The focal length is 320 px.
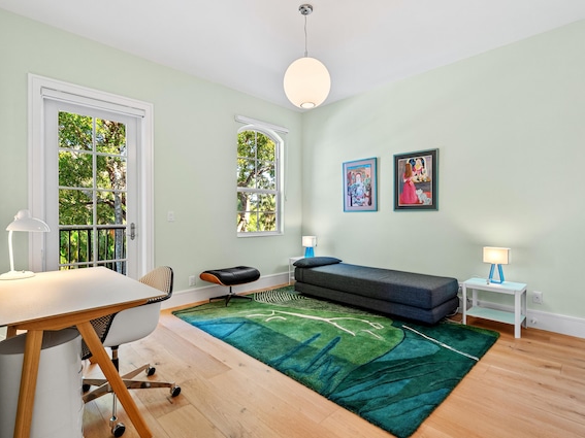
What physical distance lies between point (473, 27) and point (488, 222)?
1.90m

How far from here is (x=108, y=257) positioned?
11.6 feet

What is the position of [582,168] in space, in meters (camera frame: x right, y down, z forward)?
(2.58, -0.45, 2.74)

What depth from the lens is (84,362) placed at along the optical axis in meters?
2.47

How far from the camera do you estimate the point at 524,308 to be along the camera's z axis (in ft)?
10.0

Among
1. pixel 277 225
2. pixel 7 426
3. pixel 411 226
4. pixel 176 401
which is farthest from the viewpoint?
pixel 277 225

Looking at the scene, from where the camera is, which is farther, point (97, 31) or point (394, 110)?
point (394, 110)

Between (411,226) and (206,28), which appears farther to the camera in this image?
(411,226)

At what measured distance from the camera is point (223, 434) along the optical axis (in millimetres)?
1633

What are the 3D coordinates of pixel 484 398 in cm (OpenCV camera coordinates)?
(116, 109, 189)

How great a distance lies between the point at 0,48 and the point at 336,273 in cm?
383

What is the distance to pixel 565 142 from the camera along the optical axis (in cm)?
282

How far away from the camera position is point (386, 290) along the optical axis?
10.9ft

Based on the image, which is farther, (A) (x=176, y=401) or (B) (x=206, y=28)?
(B) (x=206, y=28)

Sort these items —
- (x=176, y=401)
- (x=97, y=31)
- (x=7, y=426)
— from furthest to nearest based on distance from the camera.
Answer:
(x=97, y=31), (x=176, y=401), (x=7, y=426)

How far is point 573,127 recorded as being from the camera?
2784mm

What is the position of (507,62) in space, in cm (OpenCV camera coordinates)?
(218, -159, 315)

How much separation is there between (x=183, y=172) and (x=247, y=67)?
4.82 feet

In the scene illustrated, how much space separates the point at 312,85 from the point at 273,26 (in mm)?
923

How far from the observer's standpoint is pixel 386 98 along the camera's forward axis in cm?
415

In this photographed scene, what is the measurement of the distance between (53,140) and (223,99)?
6.55 ft

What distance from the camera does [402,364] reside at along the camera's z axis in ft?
7.55

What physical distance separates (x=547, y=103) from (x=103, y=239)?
464 cm
